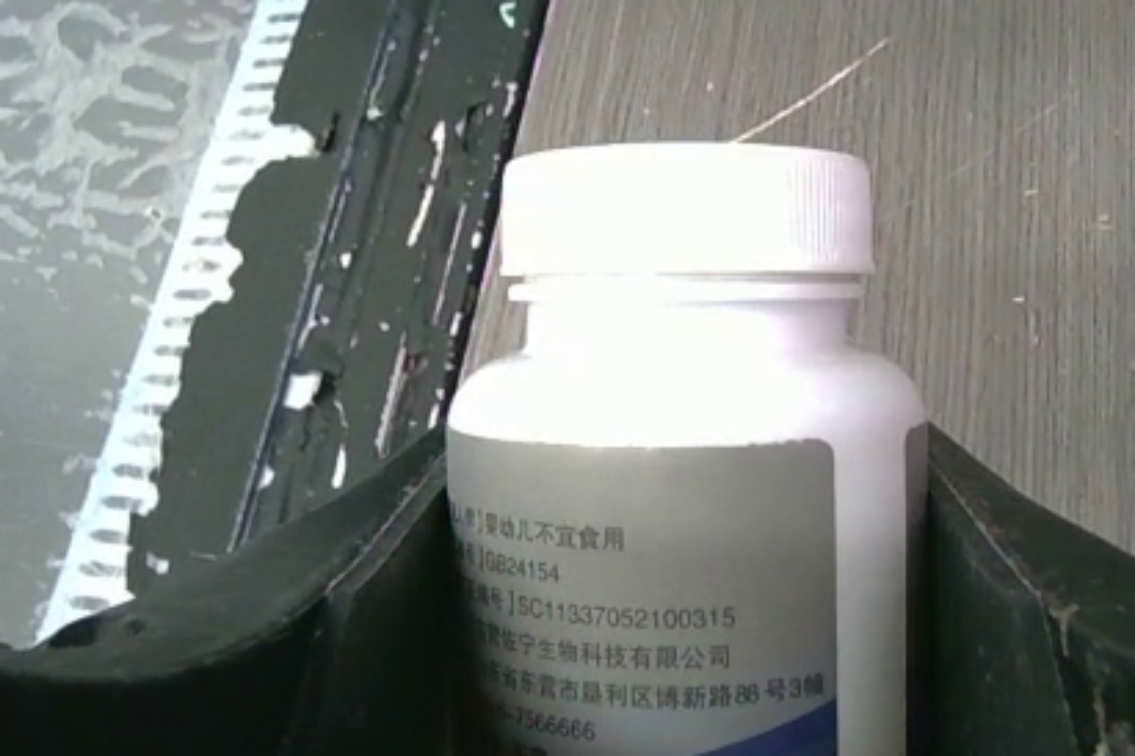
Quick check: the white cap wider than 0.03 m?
No.

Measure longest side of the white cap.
0.036 m.

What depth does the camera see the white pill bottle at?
0.091 m.

